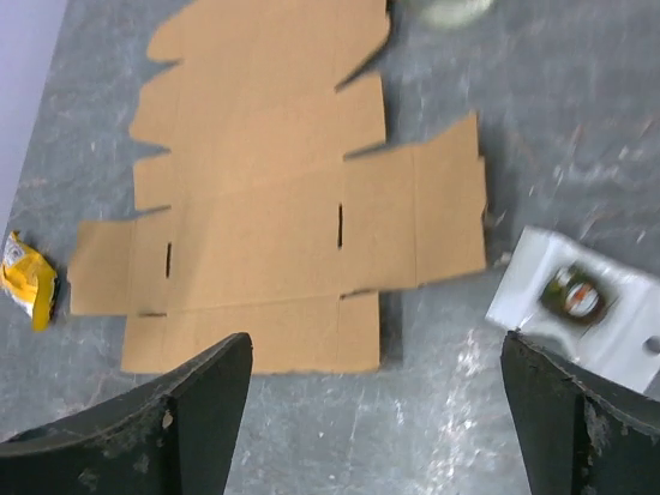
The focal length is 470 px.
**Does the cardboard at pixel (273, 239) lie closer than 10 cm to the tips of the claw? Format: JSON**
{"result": false}

